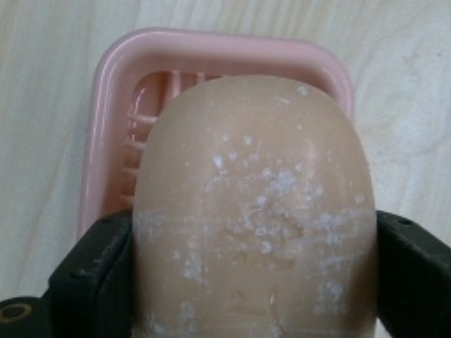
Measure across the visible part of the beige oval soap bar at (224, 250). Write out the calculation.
Physical size ≈ 5.1 cm
Opposite edges: (137, 250), (375, 250)
Apparent size = 375 − 137 = 238 px
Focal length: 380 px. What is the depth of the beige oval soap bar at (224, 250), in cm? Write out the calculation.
Depth = focal length × physical size / apparent size = 380 × 5.1 / 238 = 8.1 cm
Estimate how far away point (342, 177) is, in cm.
7.8
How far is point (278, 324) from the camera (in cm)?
7.4
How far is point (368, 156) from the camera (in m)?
0.15
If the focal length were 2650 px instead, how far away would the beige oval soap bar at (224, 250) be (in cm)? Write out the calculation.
Depth = focal length × physical size / apparent size = 2650 × 5.1 / 238 = 56.8 cm
